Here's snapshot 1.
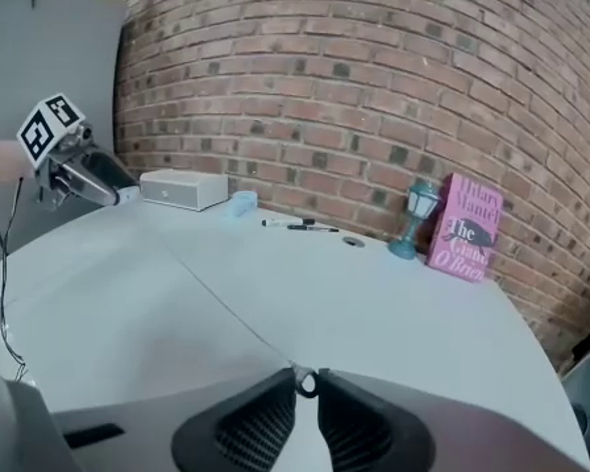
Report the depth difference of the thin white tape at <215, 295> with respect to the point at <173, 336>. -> 7.0 centimetres
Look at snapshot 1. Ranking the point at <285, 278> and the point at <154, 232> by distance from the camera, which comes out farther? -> The point at <154, 232>
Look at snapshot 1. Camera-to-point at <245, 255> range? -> 36.1 centimetres
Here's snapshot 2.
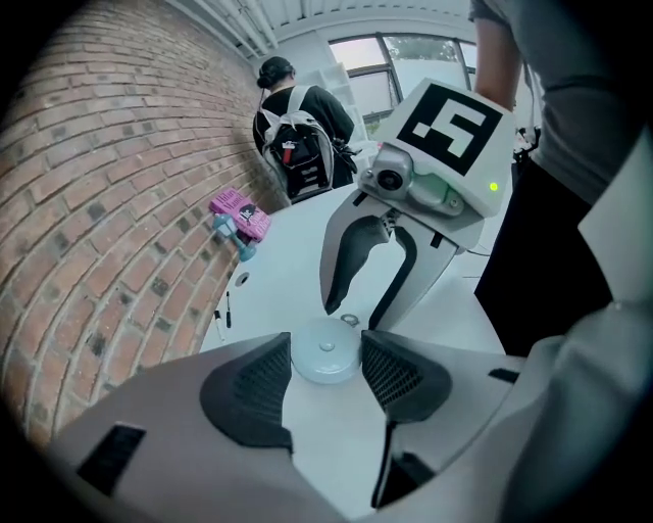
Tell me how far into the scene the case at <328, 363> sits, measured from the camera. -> 8.0 centimetres
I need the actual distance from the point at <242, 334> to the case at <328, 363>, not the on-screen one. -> 30.6 centimetres
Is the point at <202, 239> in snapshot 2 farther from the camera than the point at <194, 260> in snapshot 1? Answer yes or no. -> Yes
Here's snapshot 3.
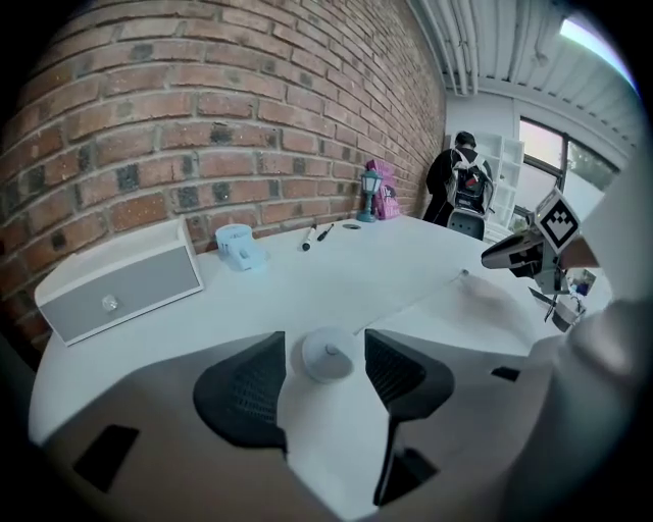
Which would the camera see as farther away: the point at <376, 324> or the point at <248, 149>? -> The point at <248, 149>
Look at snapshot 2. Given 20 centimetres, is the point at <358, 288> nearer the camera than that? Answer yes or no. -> No
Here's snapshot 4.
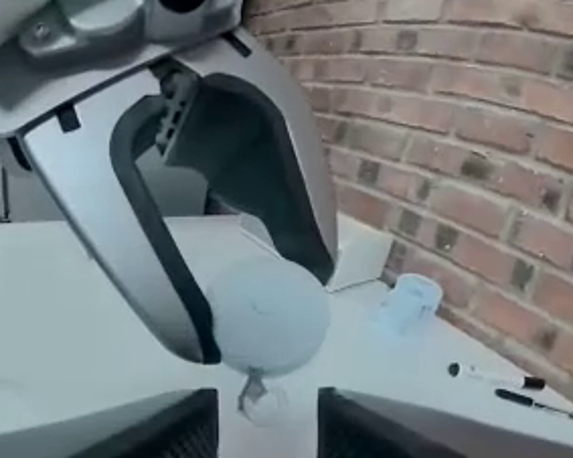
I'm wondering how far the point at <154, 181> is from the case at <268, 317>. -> 69.4 centimetres
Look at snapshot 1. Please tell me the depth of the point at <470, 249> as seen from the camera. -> 39.4 centimetres
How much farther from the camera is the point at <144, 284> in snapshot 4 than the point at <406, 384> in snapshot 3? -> 5.0 centimetres
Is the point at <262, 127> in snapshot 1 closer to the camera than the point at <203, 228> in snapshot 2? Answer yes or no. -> No
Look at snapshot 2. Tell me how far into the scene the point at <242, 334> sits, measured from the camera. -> 29.9 centimetres
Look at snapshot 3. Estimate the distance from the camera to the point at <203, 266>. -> 22.5 centimetres
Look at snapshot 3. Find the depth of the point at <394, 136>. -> 62.5 centimetres
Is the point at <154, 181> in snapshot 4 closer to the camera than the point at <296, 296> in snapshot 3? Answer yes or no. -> No
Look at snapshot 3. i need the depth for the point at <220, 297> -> 17.1 centimetres
